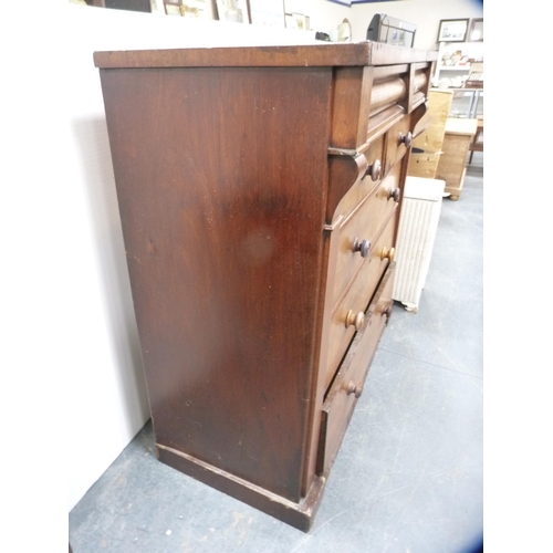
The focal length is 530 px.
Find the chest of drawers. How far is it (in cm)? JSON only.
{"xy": [260, 248], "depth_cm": 133.2}
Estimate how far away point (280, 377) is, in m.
1.455
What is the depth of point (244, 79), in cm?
119.3
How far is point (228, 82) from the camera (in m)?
1.208
